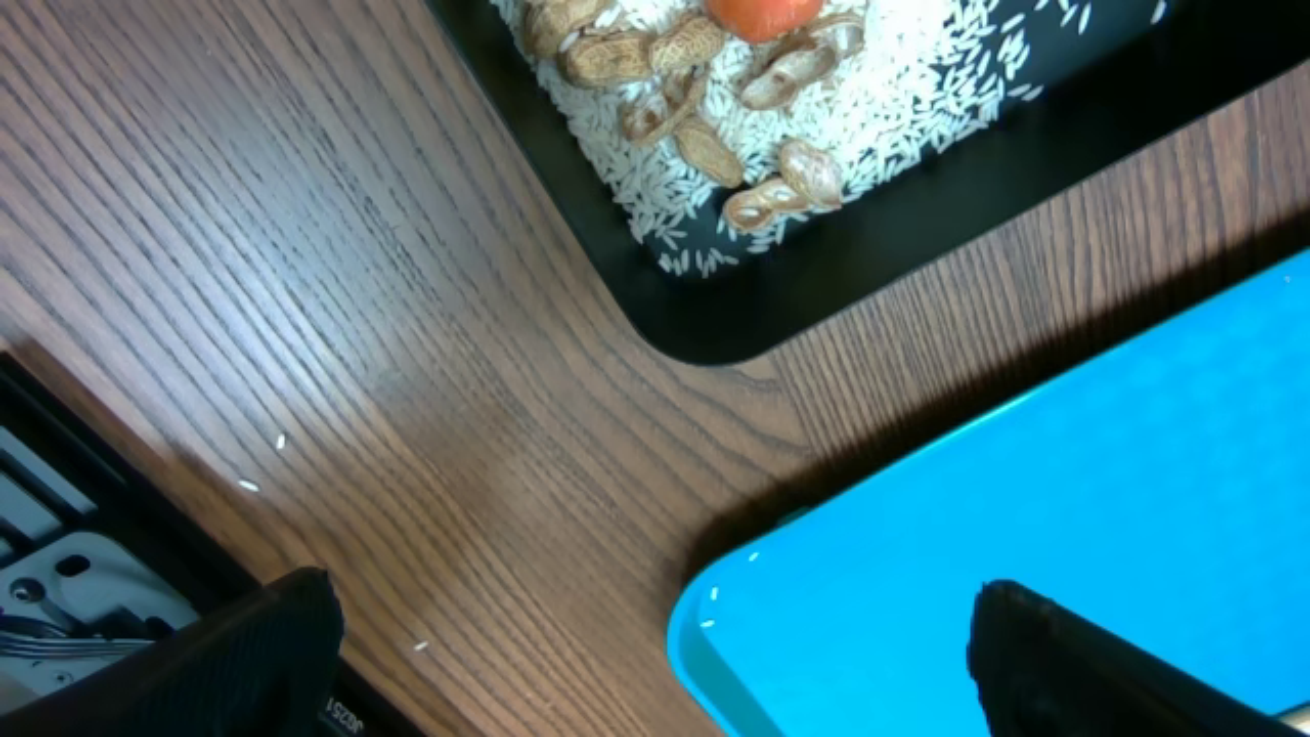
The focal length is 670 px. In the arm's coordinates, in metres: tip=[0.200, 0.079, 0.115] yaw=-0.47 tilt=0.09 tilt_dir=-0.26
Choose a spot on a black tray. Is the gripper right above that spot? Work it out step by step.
Black tray: pixel (1139, 80)
Where the gripper would land: (620, 312)
Offset right in the picture ≈ 0.135 m
Offset up in the picture ≈ 0.068 m
Picture right, in the arm's axes = (cos(yaw), sin(yaw)) = (cos(-0.47), sin(-0.47)) = (0.892, -0.453)
Picture up, in the arm's axes = (-sin(yaw), cos(yaw)) = (0.453, 0.892)
Move = offset right × picture right + offset up × picture up = 0.135 × (0.892, -0.453) + 0.068 × (0.453, 0.892) = (0.151, 0.000) m
Goal = tip + move = (0.200, 0.079) + (0.151, 0.000) = (0.351, 0.079) m
Distance to move = √(0.151² + 0.000²) = 0.151 m
Lined up (within 0.02 m)? 0.151 ≥ 0.02, so no
